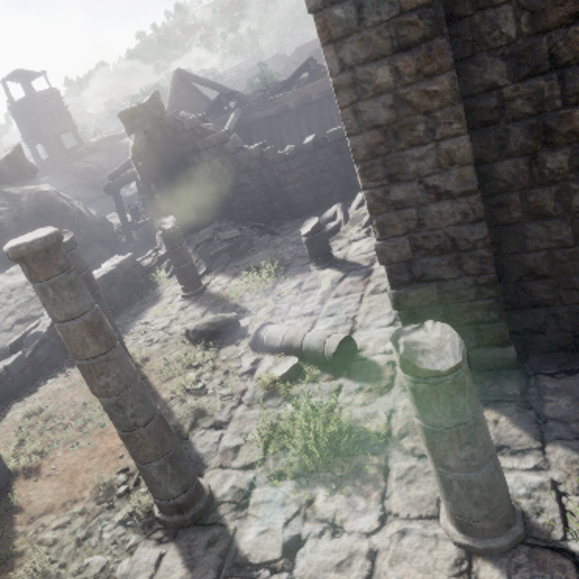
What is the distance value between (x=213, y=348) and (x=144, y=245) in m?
16.5

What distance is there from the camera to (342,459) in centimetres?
643

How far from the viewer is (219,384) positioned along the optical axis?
8.93m

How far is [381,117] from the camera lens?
5.85 meters

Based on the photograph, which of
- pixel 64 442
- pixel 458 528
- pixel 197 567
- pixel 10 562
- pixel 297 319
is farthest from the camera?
pixel 297 319

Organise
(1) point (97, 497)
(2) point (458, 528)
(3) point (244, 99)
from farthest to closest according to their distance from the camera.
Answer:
(3) point (244, 99), (1) point (97, 497), (2) point (458, 528)

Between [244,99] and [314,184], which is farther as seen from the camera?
[244,99]

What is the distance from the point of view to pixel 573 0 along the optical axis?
519 cm

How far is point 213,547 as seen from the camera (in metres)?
5.93

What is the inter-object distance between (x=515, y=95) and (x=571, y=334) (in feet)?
10.6

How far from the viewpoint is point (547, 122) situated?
5.79m

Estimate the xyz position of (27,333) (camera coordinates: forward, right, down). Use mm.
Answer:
(11928, -6611, 1074)

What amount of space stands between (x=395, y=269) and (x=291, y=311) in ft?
13.9

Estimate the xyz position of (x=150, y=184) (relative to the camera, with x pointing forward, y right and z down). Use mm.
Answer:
(17231, -5054, -3806)

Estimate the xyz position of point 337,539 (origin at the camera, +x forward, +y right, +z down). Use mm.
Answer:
(5586, 457, 2583)

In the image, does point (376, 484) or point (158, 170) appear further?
point (158, 170)

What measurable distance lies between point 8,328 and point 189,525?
10226mm

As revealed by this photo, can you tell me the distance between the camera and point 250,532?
5.96 meters

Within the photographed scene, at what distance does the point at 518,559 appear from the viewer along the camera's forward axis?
493cm

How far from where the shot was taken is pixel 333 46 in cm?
555

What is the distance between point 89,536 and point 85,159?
36.6m

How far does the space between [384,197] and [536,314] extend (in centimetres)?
259
